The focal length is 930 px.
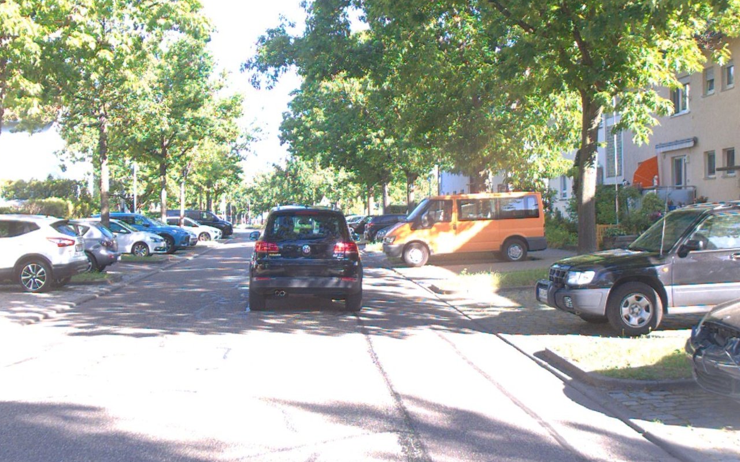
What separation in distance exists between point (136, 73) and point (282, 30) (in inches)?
194

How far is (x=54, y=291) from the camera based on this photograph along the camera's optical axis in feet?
63.4

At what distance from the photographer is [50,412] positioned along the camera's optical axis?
7.26 m

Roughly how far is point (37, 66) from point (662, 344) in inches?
841

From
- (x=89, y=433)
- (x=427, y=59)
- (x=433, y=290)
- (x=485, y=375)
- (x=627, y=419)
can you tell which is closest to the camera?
(x=89, y=433)

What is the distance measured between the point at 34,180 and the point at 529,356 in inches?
1637

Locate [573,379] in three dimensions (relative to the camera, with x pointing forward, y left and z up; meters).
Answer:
(8.95, -1.93, -1.35)

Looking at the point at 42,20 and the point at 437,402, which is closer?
the point at 437,402

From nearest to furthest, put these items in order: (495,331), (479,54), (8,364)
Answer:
1. (8,364)
2. (495,331)
3. (479,54)

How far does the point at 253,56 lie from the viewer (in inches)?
1244

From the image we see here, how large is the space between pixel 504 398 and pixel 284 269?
6.68 meters

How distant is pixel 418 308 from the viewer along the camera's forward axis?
50.0ft

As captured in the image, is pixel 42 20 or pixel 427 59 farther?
pixel 427 59

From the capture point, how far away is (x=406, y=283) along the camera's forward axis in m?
20.1

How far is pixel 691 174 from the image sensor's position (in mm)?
34232

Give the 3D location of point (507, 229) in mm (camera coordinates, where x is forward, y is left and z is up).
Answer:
(27675, -4048, 35)

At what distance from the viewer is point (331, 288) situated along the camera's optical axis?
1421 centimetres

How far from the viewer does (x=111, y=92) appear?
30.7 metres

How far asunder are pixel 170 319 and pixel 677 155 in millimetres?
26602

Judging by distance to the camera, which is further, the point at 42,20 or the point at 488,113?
the point at 488,113

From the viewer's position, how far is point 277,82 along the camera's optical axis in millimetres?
33562

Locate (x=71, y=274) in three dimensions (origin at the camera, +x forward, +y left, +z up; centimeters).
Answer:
(2112, 681, -95)

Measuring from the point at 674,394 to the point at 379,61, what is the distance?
24628 mm
